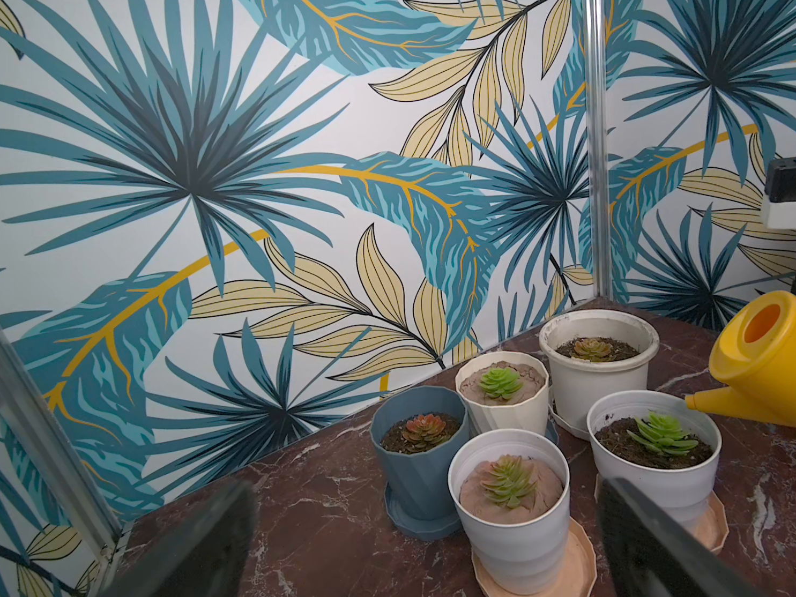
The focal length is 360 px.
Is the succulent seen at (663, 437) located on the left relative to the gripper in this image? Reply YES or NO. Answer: NO
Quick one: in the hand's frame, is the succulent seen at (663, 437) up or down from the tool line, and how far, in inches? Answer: 9.0in down
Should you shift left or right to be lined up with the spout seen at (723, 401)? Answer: right
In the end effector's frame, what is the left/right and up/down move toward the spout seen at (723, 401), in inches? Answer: 12.2in right, 7.0in down
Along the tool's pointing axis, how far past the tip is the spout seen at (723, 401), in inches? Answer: 8.7in
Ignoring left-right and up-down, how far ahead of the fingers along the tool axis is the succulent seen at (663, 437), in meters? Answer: 0.225m
